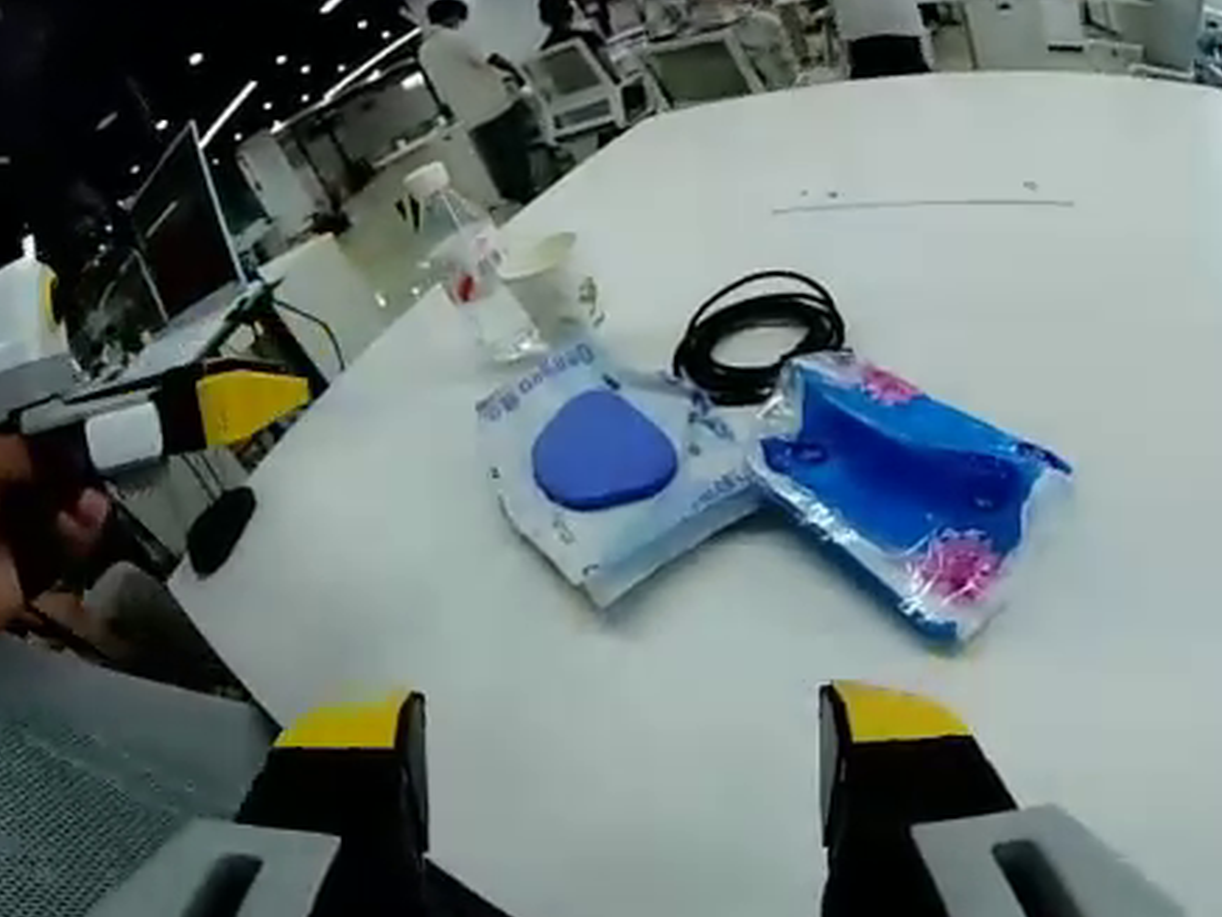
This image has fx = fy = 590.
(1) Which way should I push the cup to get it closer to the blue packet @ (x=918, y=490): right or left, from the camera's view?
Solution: right
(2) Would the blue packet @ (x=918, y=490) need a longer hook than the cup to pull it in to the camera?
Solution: no
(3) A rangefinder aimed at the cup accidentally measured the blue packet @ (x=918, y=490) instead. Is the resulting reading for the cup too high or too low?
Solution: too low
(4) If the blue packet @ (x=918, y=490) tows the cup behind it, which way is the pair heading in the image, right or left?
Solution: right
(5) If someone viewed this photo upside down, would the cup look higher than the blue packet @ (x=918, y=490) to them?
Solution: no
